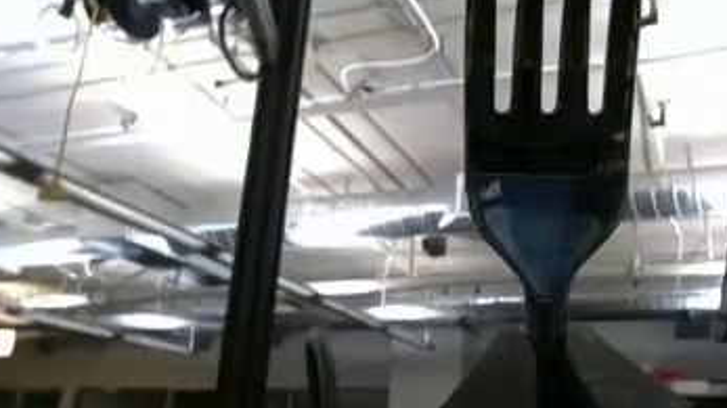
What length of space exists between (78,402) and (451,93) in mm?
4134

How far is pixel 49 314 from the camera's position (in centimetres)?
535.5

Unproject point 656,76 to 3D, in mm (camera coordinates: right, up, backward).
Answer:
(1264, 553, -2789)

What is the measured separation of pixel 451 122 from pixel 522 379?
333.9 cm

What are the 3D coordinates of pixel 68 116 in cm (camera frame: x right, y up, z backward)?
(-130.8, 39.0, -332.6)

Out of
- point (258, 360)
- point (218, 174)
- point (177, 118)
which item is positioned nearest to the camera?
point (258, 360)

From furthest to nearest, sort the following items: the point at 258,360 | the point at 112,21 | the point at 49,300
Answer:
the point at 49,300
the point at 112,21
the point at 258,360

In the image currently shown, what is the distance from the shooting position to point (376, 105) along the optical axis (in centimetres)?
329.5

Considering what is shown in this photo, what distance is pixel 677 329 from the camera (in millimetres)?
4527

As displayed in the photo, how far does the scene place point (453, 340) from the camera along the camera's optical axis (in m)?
5.721

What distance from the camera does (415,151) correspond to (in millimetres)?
3675

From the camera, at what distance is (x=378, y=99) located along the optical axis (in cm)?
324.9

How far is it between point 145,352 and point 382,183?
112.66 inches

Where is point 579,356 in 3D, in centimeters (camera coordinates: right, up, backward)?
(2.9, -2.1, -8.7)

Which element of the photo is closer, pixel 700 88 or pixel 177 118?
pixel 700 88

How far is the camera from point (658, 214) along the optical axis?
3.595m

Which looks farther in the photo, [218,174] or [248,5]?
[218,174]

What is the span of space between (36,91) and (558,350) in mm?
3511

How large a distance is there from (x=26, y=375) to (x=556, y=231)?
20.905 ft

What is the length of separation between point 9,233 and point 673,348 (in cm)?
443.6

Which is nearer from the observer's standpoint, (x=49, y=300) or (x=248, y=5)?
(x=248, y=5)

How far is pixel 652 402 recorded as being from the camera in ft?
0.232

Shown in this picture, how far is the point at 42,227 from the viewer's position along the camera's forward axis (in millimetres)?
4622
